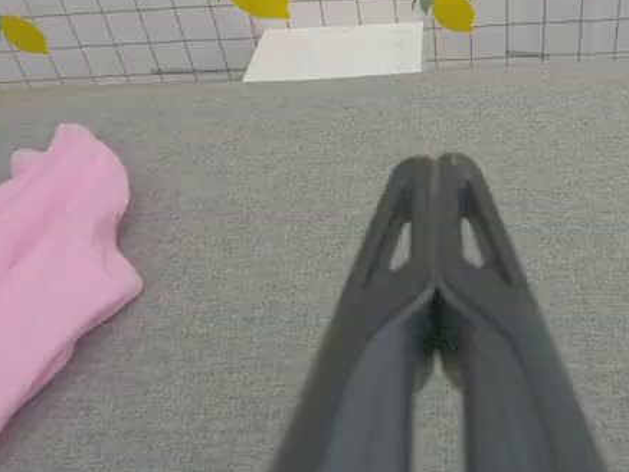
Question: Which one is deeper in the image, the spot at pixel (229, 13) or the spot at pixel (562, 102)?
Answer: The spot at pixel (229, 13).

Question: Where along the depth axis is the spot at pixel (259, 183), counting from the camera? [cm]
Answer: 35.4 centimetres, roughly.

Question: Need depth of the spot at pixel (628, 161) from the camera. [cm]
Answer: About 31.7 centimetres.

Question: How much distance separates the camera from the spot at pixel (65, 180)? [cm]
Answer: I'd say 33.9 centimetres.

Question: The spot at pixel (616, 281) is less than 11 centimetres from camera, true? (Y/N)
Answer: N

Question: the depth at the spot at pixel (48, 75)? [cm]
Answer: I'd estimate 103.5 centimetres.

